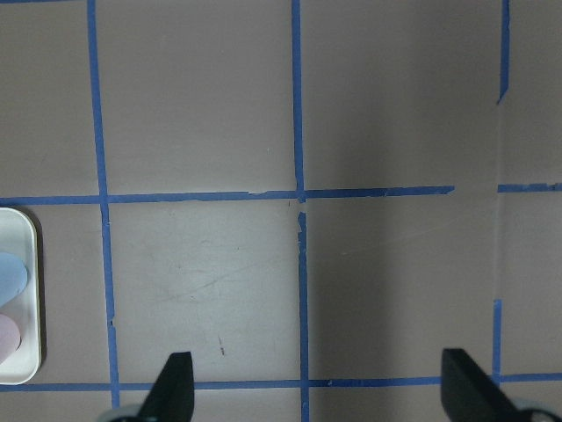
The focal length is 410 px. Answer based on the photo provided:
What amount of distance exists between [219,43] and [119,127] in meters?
0.154

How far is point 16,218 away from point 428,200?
500 mm

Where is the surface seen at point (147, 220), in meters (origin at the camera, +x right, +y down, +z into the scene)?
(-0.165, 0.009, 0.497)

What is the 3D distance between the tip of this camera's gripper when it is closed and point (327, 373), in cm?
38.3

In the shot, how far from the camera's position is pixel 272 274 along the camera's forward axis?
1.648ft

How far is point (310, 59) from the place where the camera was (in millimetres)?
479

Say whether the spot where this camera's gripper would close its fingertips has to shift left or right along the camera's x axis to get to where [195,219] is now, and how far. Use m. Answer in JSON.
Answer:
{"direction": "left", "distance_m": 0.120}

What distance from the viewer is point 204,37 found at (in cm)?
47.7

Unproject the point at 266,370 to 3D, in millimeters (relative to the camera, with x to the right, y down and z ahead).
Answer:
(-21, 199, 513)

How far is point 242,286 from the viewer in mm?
504

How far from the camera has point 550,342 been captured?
0.508 m

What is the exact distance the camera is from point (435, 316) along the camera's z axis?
0.505 metres

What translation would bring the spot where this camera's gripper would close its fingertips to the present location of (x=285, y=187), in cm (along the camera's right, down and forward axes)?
(-1.0, -8.8, 33.2)

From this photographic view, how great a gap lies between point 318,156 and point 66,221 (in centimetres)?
31.7

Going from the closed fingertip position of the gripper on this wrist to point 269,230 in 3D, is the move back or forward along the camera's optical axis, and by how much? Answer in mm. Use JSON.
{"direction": "forward", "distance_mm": 337}

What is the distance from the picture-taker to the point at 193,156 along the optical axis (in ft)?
1.608

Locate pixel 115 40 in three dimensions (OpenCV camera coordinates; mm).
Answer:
(-198, -202, 478)

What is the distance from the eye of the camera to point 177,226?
49.8 cm

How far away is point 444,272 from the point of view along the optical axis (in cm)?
50.0

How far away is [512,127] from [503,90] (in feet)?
0.150

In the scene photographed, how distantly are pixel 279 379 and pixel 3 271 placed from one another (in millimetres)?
347

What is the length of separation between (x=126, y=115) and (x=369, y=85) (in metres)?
0.291
